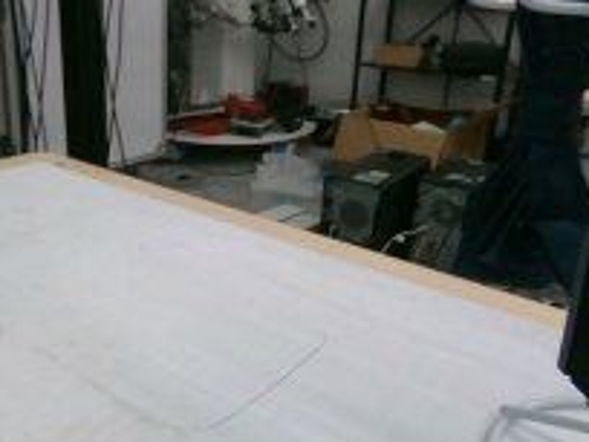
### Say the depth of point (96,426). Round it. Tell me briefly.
Point (96,426) is at a depth of 0.3m.

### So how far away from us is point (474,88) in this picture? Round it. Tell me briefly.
Point (474,88) is at a depth of 3.1m.

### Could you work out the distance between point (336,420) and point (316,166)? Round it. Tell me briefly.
The actual distance between point (336,420) and point (316,166) is close to 2.6m.

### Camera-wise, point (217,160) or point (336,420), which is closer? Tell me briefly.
In the comparison between point (217,160) and point (336,420), the closer to the camera is point (336,420).

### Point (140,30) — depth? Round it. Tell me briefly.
The estimated depth of point (140,30) from the camera is 2.4m.

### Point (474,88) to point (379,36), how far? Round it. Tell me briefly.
From point (474,88) to point (379,36) it is 0.6m.

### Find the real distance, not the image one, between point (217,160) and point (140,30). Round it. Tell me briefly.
The vector from point (217,160) to point (140,30) has a length of 0.9m.

